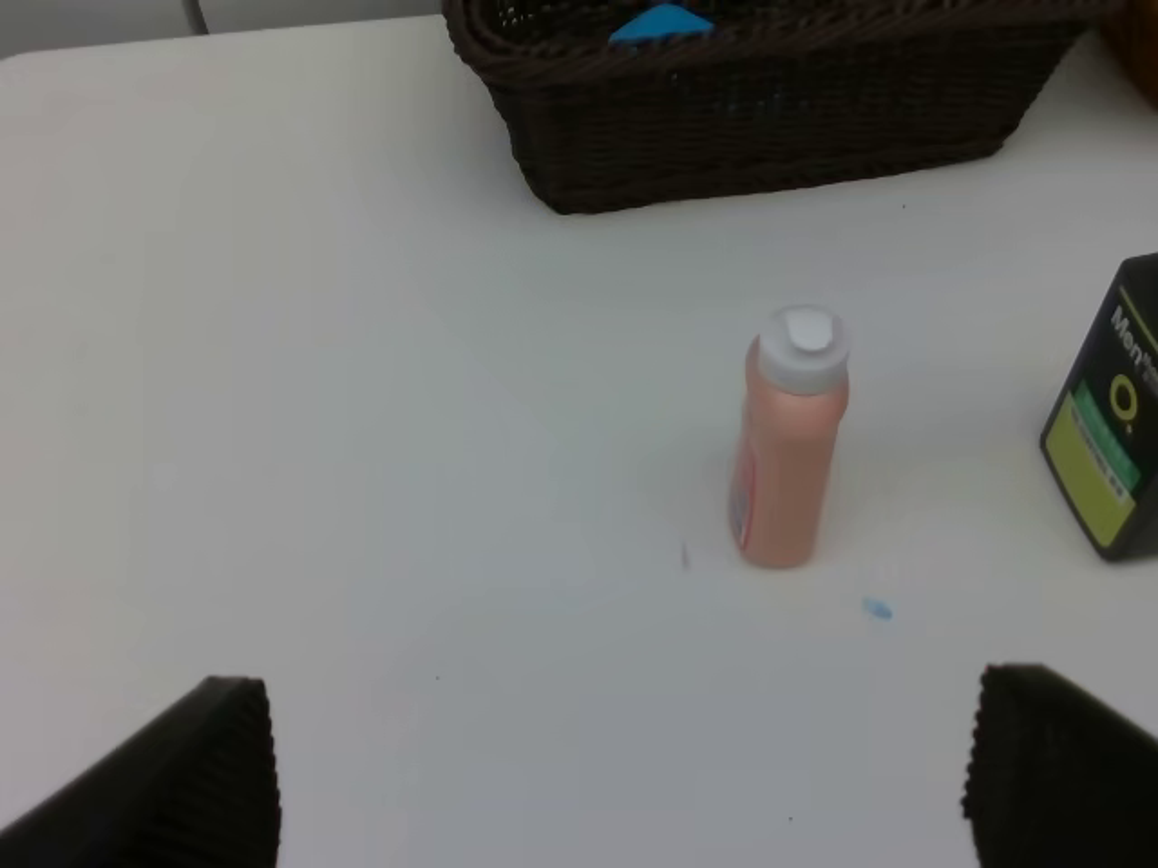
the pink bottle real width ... 3.1 centimetres
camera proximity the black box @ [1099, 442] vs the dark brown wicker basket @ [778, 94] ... the black box
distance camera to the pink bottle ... 34.2 centimetres
